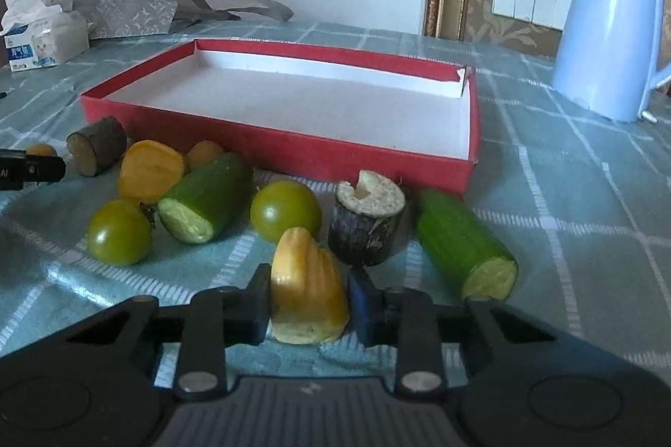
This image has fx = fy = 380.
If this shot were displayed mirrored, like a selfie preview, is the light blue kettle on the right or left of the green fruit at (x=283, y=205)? Left.
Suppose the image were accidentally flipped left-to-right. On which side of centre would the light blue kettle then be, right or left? Left.
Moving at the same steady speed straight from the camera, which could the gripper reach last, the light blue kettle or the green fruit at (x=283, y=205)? The light blue kettle.
